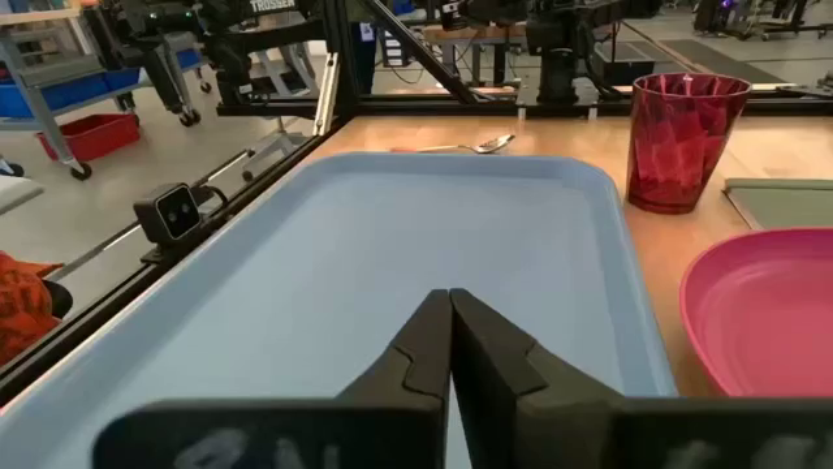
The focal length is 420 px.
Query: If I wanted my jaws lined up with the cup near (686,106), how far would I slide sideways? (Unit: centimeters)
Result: right 21.3 cm
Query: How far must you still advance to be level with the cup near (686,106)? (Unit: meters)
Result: around 0.268 m
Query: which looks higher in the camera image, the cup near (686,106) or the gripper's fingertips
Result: the cup near (686,106)
